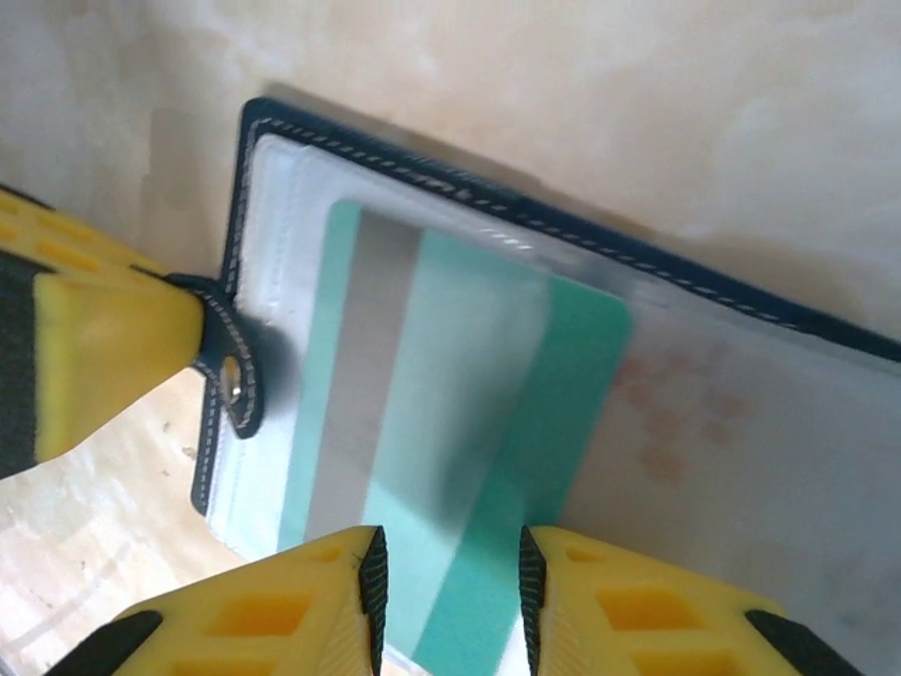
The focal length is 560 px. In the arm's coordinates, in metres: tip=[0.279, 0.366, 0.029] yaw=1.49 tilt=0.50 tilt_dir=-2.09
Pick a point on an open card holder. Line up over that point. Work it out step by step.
Open card holder: at (732, 423)
Spot straight below the gripper: (475, 527)
Error right in the image ~ 0.040 m
Error up in the image ~ 0.025 m
Image right, in the arm's axes = (cos(yaw), sin(yaw)) = (cos(1.49), sin(1.49)) = (0.081, 0.997)
Image up, in the arm's axes = (-sin(yaw), cos(yaw)) = (-0.997, 0.081)
Move = error right * image right + error up * image up = 0.040 * (0.081, 0.997) + 0.025 * (-0.997, 0.081) = (-0.022, 0.042) m
Goal = tip + move = (0.279, 0.366) + (-0.022, 0.042) = (0.257, 0.408) m
Distance to move = sqrt((-0.022)**2 + 0.042**2) = 0.047 m
Lined up already (within 0.02 m)? 0.047 >= 0.02, so no
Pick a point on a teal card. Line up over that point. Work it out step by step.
Teal card: at (451, 451)
Spot straight below the gripper: (475, 527)
Error right in the image ~ -0.005 m
Error up in the image ~ 0.015 m
Image right, in the arm's axes = (cos(yaw), sin(yaw)) = (cos(1.49), sin(1.49)) = (0.081, 0.997)
Image up, in the arm's axes = (-sin(yaw), cos(yaw)) = (-0.997, 0.081)
Move = error right * image right + error up * image up = -0.005 * (0.081, 0.997) + 0.015 * (-0.997, 0.081) = (-0.015, -0.004) m
Goal = tip + move = (0.279, 0.366) + (-0.015, -0.004) = (0.264, 0.362) m
Distance to move = sqrt((-0.015)**2 + (-0.004)**2) = 0.016 m
Lined up already (within 0.02 m)? 0.016 < 0.02, so yes
